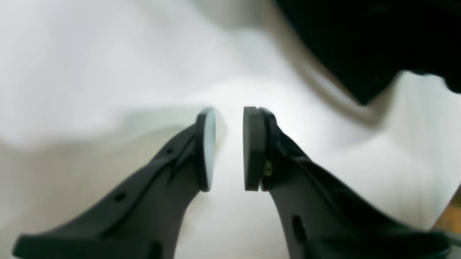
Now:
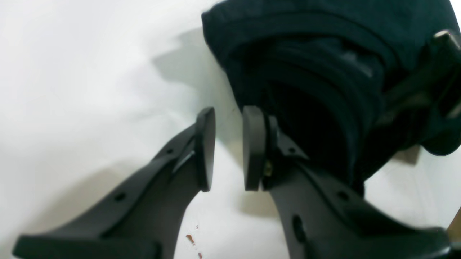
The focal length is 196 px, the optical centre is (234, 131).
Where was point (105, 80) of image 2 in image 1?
out of view
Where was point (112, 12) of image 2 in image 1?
out of view
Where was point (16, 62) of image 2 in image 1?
out of view
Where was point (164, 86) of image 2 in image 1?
out of view
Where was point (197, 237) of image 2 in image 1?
hidden
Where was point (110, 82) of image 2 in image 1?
out of view
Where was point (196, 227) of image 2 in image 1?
hidden
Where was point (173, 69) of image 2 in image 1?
out of view
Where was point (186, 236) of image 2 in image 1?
hidden
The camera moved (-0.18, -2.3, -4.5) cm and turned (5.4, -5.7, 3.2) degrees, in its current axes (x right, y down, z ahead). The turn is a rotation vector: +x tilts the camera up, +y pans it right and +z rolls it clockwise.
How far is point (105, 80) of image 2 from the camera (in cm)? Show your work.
In image 1: out of view, so can't triangulate
Depth by eye: about 16.5 cm
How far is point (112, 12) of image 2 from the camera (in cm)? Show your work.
In image 1: out of view, so can't triangulate
Depth by eye: about 17.0 cm
